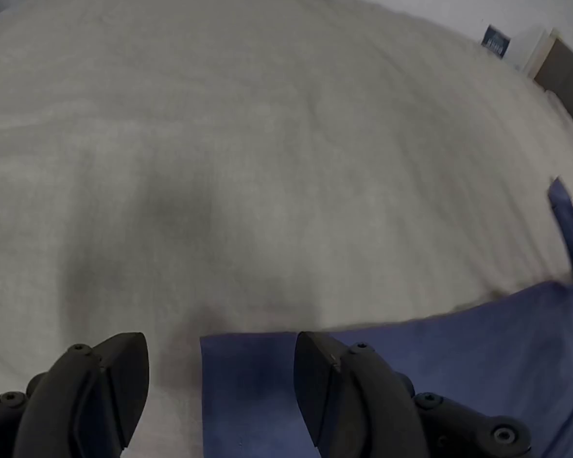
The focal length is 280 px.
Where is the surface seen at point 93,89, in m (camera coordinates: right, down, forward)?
(-0.159, -0.122, 0.174)

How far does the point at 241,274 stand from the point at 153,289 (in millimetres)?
45

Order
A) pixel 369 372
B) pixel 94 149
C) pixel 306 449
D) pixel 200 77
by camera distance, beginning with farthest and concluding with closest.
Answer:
pixel 200 77 > pixel 94 149 > pixel 306 449 > pixel 369 372

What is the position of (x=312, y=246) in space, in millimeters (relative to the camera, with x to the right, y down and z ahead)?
(15, 10, 156)

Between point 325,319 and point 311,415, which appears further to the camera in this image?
point 325,319

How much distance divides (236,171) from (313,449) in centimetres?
16.5

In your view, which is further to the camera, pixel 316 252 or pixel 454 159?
pixel 454 159

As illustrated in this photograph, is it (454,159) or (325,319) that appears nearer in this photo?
(325,319)

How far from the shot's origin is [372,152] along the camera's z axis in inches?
8.25

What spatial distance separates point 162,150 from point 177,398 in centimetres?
14.5

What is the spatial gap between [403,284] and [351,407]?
0.346ft

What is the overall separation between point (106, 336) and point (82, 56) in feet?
0.933

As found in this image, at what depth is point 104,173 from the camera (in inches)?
5.58

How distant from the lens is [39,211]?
0.386 feet

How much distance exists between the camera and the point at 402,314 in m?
0.152

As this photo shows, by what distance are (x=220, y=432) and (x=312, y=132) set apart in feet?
0.651

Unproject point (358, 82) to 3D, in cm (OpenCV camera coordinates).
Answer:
(8.4, -15.3, 26.5)

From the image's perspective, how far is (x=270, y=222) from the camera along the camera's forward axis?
0.513ft

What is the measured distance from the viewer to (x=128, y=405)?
7.6 centimetres

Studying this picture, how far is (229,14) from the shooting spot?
1.021 feet

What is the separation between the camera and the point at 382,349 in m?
0.143

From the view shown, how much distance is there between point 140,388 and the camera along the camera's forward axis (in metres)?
0.089

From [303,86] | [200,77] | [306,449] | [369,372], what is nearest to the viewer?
[369,372]
